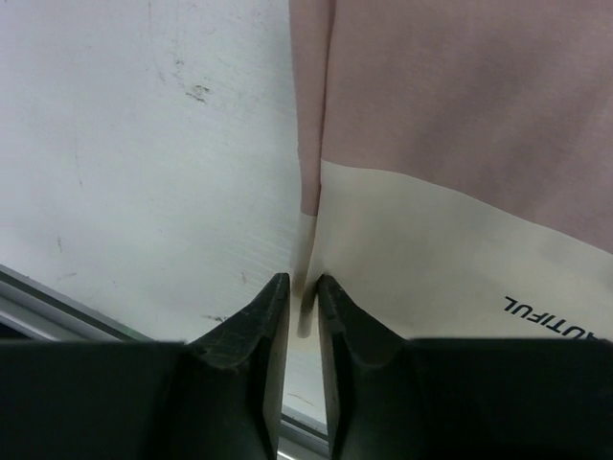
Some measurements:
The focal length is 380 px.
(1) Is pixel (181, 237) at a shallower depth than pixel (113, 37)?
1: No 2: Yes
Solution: 1
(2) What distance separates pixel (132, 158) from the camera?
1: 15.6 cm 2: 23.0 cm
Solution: 1
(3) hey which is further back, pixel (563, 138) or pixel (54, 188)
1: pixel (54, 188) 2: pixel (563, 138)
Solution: 1
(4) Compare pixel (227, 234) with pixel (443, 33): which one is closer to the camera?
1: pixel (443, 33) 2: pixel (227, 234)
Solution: 1
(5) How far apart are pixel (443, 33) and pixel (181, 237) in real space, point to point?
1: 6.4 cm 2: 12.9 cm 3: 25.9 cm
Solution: 2
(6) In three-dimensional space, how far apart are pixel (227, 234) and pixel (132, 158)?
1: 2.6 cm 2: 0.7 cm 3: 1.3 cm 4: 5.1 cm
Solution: 4
